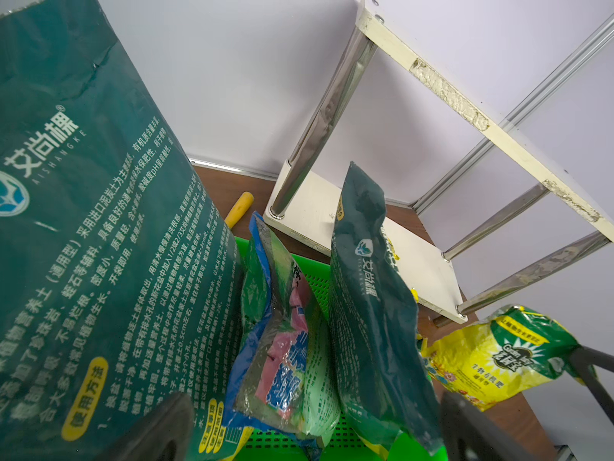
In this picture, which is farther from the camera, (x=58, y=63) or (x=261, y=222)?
(x=261, y=222)

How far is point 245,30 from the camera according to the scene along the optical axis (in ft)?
1.33

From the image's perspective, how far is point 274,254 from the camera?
0.24 meters

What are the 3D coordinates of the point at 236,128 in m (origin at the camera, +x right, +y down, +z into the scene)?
(-0.137, -0.183, 0.519)

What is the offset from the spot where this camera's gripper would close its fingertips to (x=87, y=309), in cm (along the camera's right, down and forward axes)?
(-10.3, -2.2, 2.7)

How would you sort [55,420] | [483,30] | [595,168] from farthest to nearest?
[595,168] → [483,30] → [55,420]

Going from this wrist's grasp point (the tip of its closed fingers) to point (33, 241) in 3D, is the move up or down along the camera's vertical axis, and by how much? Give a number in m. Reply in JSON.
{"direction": "up", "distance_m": 0.052}

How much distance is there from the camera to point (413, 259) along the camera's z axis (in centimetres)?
59.1

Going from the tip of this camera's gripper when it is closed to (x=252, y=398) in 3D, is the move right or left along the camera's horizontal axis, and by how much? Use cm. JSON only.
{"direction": "left", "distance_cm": 3.7}

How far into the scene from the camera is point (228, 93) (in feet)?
1.53

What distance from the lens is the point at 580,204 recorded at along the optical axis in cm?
31.8

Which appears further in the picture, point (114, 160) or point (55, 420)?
point (114, 160)

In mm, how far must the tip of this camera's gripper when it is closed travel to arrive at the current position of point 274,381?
106

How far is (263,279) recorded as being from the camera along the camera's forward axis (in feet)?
0.77

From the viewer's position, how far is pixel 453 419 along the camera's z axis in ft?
0.25

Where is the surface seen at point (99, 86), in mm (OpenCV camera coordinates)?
(-110, -71, 144)

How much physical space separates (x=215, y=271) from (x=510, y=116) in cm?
83.3

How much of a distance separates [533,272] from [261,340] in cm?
52.2

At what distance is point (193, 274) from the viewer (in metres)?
0.19

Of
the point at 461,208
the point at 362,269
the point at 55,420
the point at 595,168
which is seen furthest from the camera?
the point at 461,208

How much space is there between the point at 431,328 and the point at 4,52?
0.68 m

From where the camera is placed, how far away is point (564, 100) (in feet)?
2.05

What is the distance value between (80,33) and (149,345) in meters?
0.15

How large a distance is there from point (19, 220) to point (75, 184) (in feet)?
0.09

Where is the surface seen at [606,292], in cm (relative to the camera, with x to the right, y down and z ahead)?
(64.0, 12.3, 53.3)

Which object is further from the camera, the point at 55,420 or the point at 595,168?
the point at 595,168

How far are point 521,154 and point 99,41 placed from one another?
1.290ft
